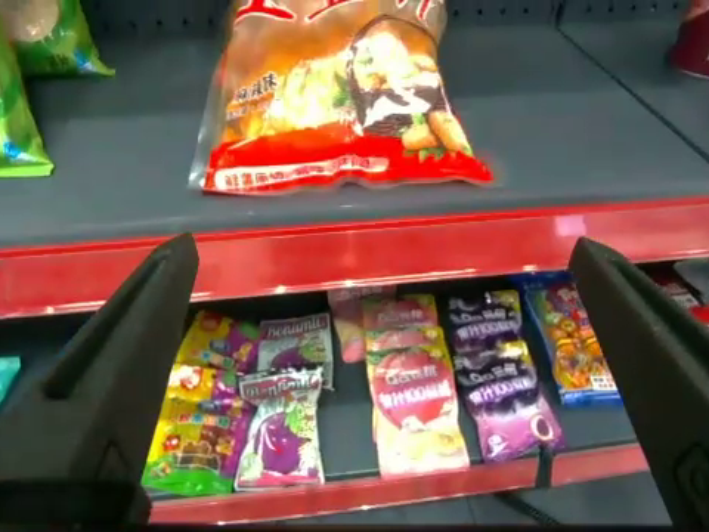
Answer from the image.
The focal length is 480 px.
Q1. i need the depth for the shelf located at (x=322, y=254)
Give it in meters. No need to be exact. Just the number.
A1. 0.29

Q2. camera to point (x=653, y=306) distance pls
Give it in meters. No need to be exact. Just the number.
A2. 0.10

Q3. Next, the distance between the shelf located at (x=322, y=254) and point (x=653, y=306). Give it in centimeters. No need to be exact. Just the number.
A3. 20

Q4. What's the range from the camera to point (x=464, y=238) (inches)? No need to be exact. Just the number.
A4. 12

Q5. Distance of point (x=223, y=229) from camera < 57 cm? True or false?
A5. true

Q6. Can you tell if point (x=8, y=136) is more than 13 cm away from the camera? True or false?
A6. true

